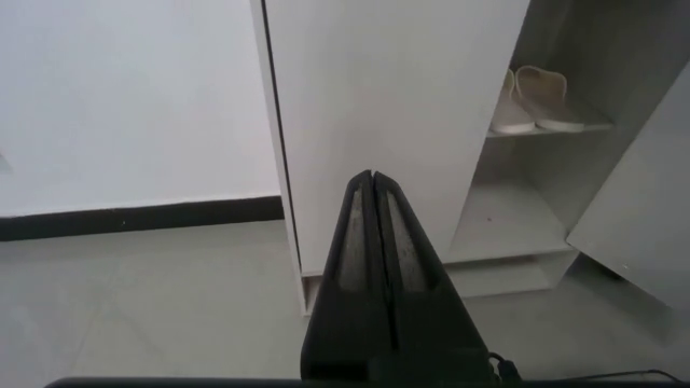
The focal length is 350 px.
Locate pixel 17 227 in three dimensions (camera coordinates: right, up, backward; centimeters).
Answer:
(-77.3, -7.2, -83.5)

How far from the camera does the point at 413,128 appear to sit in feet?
1.42

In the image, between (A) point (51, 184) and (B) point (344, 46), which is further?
(A) point (51, 184)

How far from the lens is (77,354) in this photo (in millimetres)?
679

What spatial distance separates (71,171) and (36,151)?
7.0 centimetres

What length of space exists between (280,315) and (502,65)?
1.982ft

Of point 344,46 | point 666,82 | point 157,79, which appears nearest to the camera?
point 344,46

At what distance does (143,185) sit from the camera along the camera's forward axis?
80.6 centimetres

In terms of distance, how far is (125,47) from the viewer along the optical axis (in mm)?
613

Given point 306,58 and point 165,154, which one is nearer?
point 306,58

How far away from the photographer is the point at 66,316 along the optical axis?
730 millimetres

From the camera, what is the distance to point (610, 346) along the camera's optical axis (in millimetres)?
699

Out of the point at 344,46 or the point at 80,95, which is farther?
the point at 80,95

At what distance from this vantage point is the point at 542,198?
76.9 centimetres

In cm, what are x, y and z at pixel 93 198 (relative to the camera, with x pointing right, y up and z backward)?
(-57.8, -0.2, -81.2)

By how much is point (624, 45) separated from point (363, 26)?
1.554ft

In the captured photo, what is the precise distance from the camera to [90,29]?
1.932 feet

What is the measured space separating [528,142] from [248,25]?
0.64 meters

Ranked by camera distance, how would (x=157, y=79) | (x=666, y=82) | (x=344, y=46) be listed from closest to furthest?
(x=344, y=46), (x=666, y=82), (x=157, y=79)

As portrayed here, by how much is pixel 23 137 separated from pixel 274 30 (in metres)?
0.69

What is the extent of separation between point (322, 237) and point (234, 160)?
36.1cm

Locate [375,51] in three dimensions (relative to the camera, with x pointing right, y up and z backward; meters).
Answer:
(0.032, 0.149, -0.358)

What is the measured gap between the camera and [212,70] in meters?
0.65
